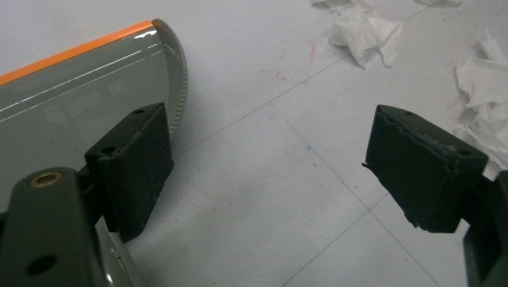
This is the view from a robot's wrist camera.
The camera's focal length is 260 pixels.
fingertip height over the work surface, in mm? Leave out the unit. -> 54
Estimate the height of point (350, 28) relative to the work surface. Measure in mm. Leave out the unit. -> 18
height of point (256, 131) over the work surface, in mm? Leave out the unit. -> 0
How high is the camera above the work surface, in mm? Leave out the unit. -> 147
